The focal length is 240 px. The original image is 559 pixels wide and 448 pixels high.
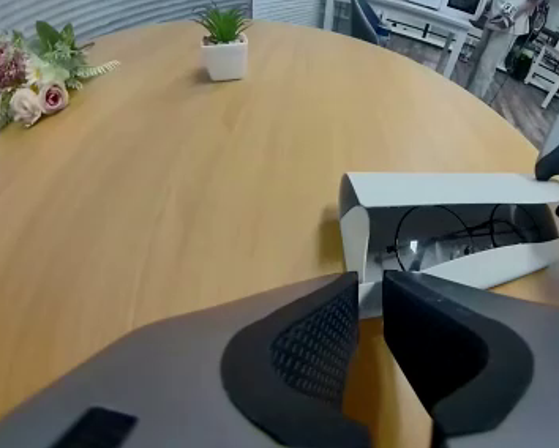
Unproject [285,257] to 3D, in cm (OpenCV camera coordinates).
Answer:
(0.3, 2.0, 15.0)

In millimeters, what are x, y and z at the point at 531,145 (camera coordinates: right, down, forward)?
(330, -87, 187)

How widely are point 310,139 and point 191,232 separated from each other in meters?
0.123

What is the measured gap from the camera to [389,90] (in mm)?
257

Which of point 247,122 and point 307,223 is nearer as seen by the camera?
point 307,223

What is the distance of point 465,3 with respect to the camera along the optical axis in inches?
30.55

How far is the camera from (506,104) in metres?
1.537

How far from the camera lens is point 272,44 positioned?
35.0cm

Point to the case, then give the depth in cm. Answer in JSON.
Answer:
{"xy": [455, 231], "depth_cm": 13.4}

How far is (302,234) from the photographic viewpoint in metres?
0.156

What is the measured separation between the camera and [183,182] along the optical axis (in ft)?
0.607

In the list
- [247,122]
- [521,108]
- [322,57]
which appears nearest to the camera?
[247,122]

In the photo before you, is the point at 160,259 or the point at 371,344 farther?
the point at 160,259

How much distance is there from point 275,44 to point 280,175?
31.8cm

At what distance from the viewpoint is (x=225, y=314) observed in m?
0.084

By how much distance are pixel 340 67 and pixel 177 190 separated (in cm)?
28.4

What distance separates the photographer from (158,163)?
0.198 meters

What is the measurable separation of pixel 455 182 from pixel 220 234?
0.149 meters
